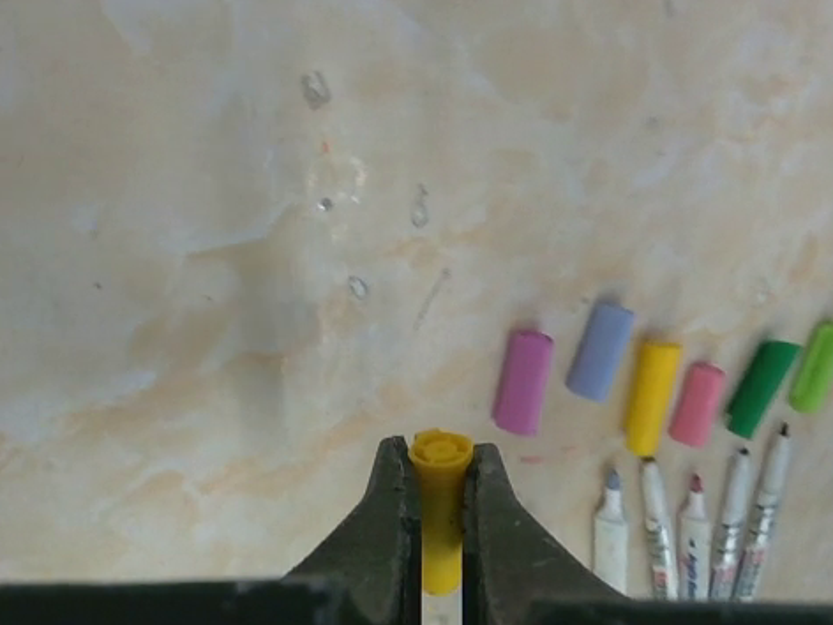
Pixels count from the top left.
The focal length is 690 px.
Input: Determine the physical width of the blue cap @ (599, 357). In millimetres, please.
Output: It's about 14 mm across.
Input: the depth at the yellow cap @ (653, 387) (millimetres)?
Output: 232 mm, roughly.
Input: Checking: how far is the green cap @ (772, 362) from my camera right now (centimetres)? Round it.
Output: 27 cm or so.
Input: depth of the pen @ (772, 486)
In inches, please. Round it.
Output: Its depth is about 12 in.
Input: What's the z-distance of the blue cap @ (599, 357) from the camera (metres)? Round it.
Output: 0.22 m from the camera.
